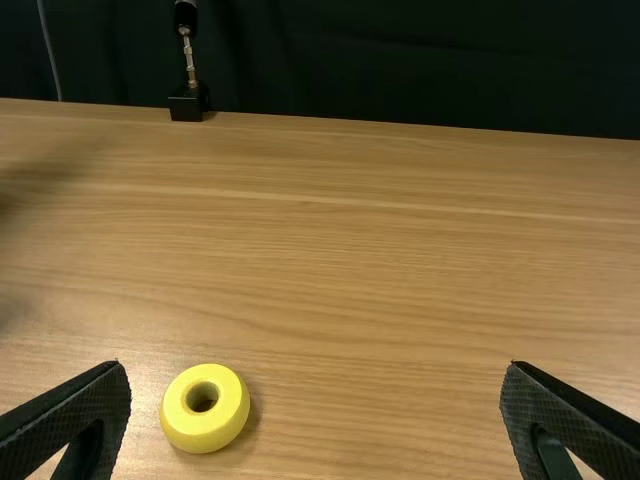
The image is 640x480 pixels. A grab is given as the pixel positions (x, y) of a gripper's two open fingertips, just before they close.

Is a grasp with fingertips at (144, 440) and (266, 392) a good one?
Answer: Yes

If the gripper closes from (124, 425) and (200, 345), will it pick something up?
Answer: No

